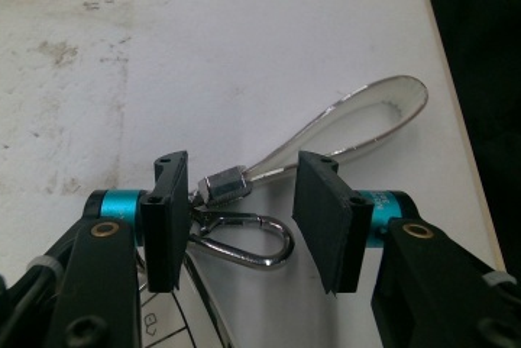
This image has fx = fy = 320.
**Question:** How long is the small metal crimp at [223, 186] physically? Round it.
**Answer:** 0.02 m.

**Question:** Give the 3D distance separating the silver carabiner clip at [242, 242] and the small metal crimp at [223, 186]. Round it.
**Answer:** 0.02 m.

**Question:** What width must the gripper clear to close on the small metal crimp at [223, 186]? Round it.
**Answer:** 0.01 m.

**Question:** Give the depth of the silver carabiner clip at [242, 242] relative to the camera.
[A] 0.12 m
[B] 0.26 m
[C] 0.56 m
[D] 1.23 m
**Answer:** A

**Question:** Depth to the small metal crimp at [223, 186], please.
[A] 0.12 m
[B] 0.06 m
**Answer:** A

